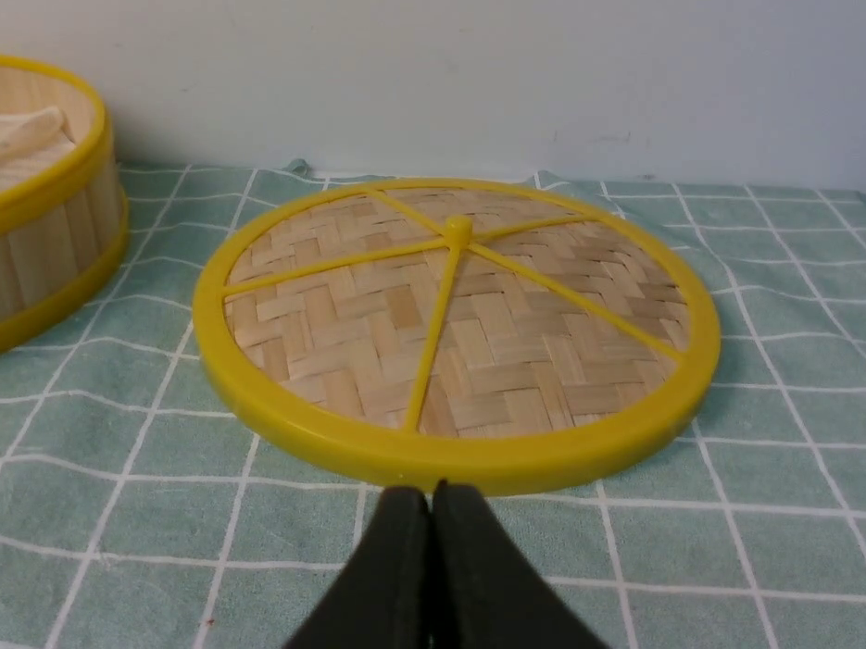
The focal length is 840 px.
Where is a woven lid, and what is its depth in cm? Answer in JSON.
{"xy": [507, 351], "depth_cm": 35.8}
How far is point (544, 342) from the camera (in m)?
0.363
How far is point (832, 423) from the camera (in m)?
0.366
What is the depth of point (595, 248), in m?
0.430
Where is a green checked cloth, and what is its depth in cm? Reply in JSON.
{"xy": [74, 513], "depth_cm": 31.5}
